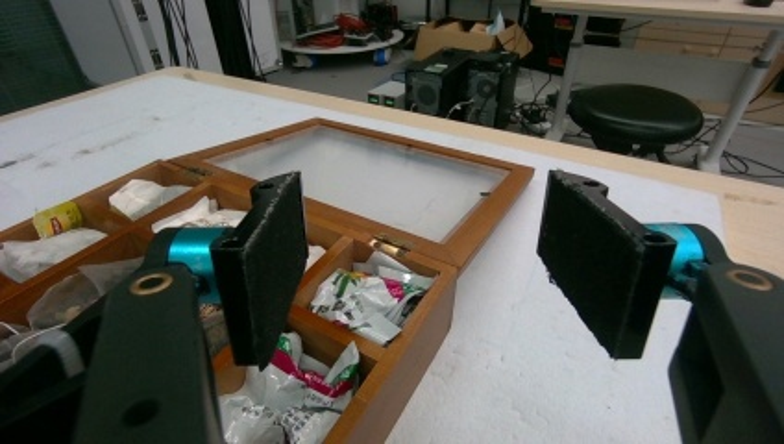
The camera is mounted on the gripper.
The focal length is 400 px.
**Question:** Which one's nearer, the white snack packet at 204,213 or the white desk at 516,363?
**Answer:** the white desk

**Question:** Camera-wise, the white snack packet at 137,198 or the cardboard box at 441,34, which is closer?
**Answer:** the white snack packet

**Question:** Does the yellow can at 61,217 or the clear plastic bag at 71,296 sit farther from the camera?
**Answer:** the yellow can

